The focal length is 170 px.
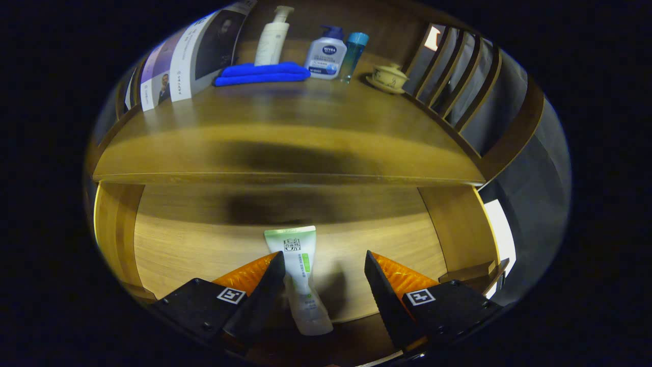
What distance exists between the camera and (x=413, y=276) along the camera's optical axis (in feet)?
0.29

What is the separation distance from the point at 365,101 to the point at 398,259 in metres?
0.26

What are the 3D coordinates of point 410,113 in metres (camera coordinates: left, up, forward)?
(-0.134, 0.146, 0.225)

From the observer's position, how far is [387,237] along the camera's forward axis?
0.675ft

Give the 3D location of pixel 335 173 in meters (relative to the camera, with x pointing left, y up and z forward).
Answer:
(-0.004, 0.012, 0.106)

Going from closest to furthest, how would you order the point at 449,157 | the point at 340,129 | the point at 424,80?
the point at 340,129
the point at 449,157
the point at 424,80

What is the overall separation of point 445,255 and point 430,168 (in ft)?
0.59

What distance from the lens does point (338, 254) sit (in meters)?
0.18

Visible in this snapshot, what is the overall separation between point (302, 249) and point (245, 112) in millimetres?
170

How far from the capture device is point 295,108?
0.15 meters

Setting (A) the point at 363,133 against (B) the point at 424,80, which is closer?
(A) the point at 363,133

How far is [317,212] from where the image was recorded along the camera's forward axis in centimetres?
20.9

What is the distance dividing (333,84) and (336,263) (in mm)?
305

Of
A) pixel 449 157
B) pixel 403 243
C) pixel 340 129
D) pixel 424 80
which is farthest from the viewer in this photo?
pixel 424 80

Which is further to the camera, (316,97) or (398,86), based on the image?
(398,86)

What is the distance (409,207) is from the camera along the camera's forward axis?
0.797 ft

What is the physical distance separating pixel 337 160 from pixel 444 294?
11.7cm

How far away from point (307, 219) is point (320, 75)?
26.0cm

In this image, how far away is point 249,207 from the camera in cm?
19.2

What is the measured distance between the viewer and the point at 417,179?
0.402ft

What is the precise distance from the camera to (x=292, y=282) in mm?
142

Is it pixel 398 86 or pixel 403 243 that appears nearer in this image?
pixel 403 243

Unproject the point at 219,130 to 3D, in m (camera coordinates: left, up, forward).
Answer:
(0.092, 0.057, 0.109)
